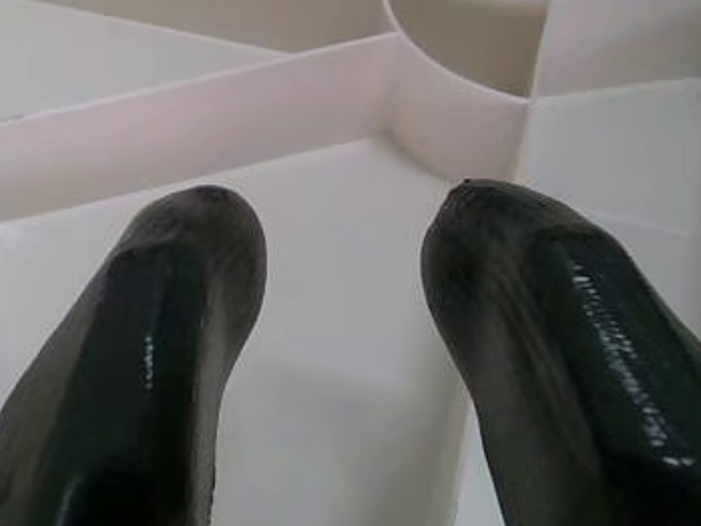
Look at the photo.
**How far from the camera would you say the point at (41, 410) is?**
Roughly 2.5 in.

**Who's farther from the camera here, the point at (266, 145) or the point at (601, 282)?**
Probably the point at (266, 145).

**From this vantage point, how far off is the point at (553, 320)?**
2.8 in from the camera.

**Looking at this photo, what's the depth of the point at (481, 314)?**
3.3 in or so.

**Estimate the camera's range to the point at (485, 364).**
Roughly 3.3 in from the viewpoint.

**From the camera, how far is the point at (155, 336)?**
Its depth is about 2.6 in.

